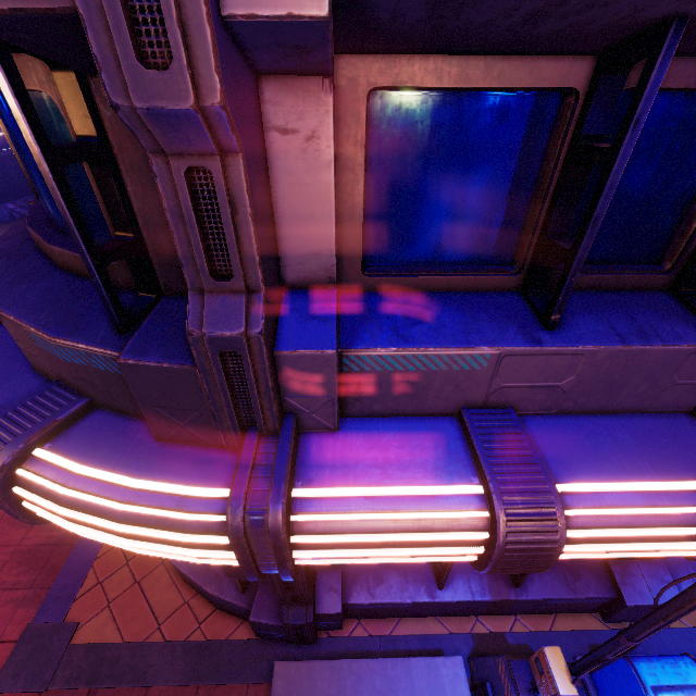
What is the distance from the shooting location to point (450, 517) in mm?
2121

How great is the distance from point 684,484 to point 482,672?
4.36 meters

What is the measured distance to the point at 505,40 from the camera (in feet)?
5.51

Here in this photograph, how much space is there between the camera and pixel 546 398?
2.63m

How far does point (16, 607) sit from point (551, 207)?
29.8 ft

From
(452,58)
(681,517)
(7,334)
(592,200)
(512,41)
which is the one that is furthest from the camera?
(7,334)

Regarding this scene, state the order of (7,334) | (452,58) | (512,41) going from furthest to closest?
(7,334), (452,58), (512,41)

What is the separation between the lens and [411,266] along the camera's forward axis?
2686mm

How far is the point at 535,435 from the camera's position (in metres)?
2.57

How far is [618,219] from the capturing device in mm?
2541

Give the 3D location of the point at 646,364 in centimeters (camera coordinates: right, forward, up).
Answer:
(210, 245, -12)

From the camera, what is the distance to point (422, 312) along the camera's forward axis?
2525 millimetres

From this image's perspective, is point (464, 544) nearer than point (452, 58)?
No

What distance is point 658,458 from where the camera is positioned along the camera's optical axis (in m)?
2.42

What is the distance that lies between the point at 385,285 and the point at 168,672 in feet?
20.8

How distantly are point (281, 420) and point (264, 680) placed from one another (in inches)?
197

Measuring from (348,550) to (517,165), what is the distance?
2732mm

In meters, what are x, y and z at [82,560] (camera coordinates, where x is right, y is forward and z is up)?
(-4.72, 6.17, -3.77)

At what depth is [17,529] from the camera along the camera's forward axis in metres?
6.63

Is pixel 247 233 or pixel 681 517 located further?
pixel 681 517

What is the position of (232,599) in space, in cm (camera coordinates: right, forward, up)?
(-172, 516, -373)

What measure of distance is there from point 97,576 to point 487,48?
8.53 meters

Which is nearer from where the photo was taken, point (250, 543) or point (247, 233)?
point (247, 233)
